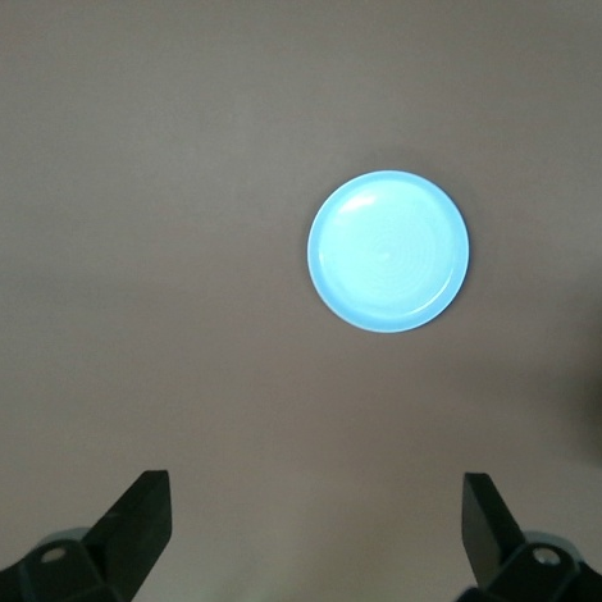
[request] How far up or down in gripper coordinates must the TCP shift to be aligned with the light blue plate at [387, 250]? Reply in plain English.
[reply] The up/down offset of the light blue plate at [387, 250] from the tool axis, in the gripper's own frame, is 9.8 cm up.
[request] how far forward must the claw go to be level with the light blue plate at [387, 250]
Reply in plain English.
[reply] Along where the gripper points, the separation between its tips and the light blue plate at [387, 250] is 43.0 cm.
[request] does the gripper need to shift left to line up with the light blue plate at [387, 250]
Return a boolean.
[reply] false
